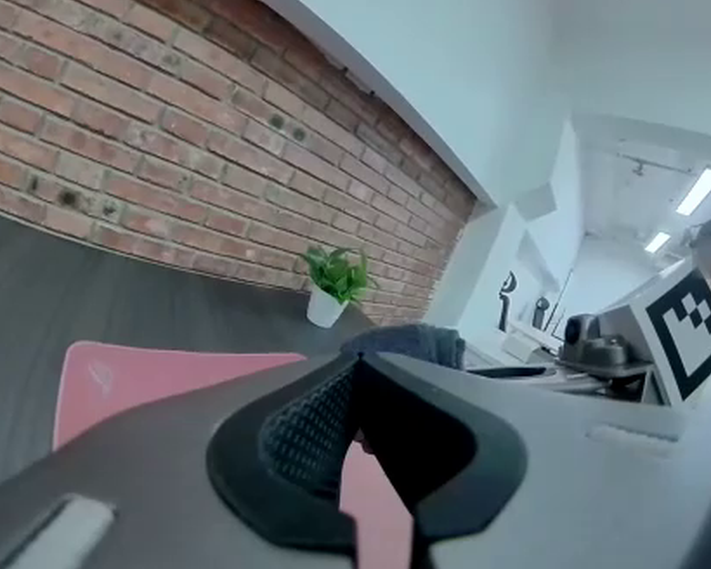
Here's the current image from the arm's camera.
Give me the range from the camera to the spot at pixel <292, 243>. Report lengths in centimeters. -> Roughly 76.3 centimeters from the viewpoint.
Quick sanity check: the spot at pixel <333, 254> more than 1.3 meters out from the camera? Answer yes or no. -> no
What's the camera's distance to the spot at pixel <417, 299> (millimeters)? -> The spot at pixel <417, 299> sits about 1358 millimeters away.
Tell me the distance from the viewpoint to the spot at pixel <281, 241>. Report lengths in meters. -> About 0.741 meters from the camera.
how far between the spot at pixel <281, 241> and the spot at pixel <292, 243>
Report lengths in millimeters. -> Somewhere around 34 millimeters.
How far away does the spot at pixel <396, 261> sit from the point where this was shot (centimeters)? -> Roughly 111.1 centimeters.
